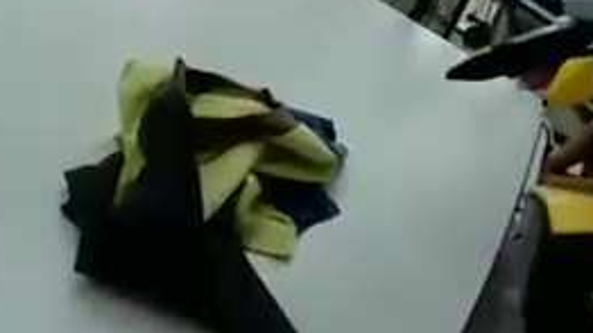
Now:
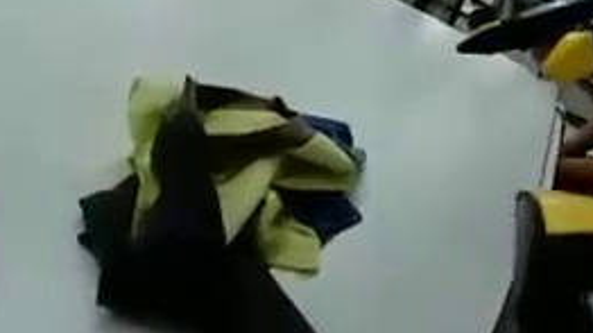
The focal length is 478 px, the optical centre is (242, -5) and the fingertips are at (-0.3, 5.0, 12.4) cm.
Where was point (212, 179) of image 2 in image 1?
[195, 158]
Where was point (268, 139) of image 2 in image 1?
[252, 125]
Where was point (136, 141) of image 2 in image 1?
[125, 120]
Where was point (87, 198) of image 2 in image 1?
[72, 170]
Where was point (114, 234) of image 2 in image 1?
[96, 205]
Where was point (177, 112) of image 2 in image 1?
[166, 90]
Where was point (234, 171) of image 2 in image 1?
[217, 152]
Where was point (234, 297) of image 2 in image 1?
[211, 276]
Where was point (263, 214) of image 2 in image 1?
[242, 196]
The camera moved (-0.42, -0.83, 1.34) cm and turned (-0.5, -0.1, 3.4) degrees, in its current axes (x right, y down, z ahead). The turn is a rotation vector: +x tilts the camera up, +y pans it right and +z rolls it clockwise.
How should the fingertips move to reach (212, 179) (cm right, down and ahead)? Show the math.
Match in image 1: (195, 158)
Lens distortion: too large to triangulate
Estimated depth ≈ 23.4 cm
Right of the camera ≈ -1.6 cm
Down from the camera ≈ 9.5 cm
From the fingertips = (right, down, depth) − fingertips = (-1.6, 9.5, 23.4) − (-0.3, 5.0, 12.4) = (-1.3, 4.5, 11.0) cm
Would the fingertips close on that exact spot? no
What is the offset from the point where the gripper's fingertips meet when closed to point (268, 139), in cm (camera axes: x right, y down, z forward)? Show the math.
Match in image 1: (252, 125)
Lens distortion: too large to triangulate
Estimated depth ≈ 28.6 cm
Right of the camera ≈ 1.6 cm
Down from the camera ≈ 8.9 cm
From the fingertips = (right, down, depth) − fingertips = (1.6, 8.9, 28.6) − (-0.3, 5.0, 12.4) = (1.9, 3.9, 16.2) cm
Would the fingertips close on that exact spot? no
